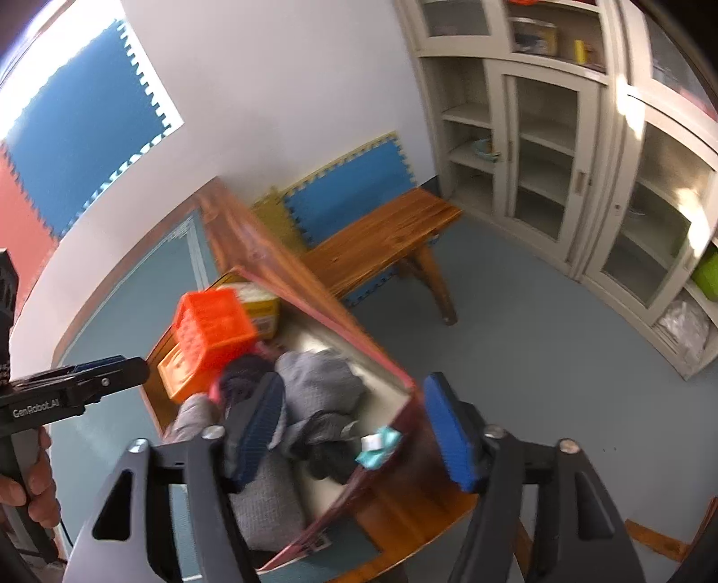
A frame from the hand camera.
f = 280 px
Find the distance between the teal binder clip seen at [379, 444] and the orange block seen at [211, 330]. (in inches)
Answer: The distance is about 5.8 in.
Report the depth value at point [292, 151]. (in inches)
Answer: 34.0 in from the camera.
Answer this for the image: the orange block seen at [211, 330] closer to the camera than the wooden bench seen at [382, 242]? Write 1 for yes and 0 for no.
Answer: 1
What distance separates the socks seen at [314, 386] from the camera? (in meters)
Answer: Looks like 0.182 m.
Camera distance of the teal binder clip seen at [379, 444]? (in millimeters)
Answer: 141 mm from the camera.
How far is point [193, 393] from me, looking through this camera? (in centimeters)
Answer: It's about 21.9 cm away.
